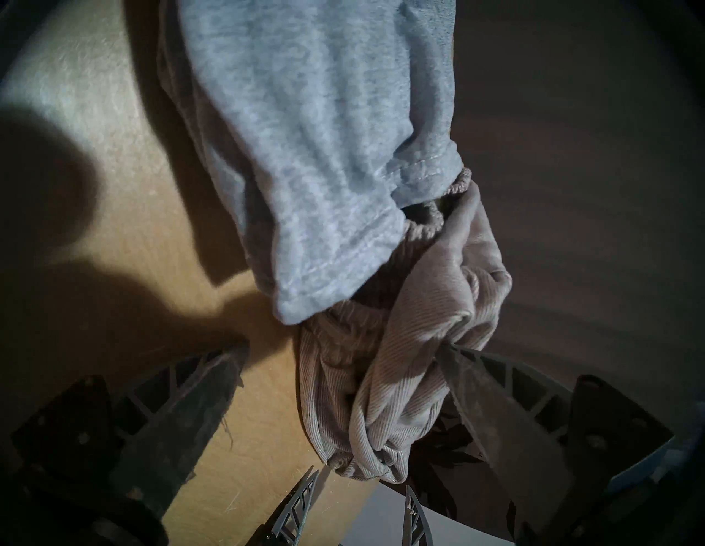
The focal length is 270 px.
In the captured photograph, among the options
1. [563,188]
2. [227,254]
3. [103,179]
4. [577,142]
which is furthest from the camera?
[563,188]

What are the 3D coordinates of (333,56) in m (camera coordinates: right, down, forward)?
(-0.003, -0.051, 0.058)

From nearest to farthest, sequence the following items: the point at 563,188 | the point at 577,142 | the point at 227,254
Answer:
the point at 227,254 → the point at 577,142 → the point at 563,188

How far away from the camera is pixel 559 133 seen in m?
0.59

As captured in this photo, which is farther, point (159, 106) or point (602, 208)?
point (602, 208)

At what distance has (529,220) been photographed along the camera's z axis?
73.5 centimetres

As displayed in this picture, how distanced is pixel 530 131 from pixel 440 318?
0.80 m

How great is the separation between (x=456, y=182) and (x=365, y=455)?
0.18m

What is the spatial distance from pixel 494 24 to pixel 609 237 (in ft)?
2.11

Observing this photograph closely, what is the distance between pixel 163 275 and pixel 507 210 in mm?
880

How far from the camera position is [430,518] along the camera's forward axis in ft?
2.04

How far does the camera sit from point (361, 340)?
0.385 feet

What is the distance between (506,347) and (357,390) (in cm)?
107.4

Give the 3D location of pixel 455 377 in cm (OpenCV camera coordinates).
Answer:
(3.9, 3.8, 9.3)

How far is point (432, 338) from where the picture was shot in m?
0.10

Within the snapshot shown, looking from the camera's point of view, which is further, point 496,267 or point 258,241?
point 496,267

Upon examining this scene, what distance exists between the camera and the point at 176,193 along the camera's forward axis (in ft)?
0.26

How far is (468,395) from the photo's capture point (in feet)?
0.28

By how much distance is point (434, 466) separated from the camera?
1.02m

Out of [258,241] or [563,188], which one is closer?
[258,241]

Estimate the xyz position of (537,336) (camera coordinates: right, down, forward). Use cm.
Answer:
(68.5, 23.4, 89.1)

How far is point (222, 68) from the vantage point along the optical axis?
0.04m

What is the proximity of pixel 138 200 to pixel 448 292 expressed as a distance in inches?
4.03
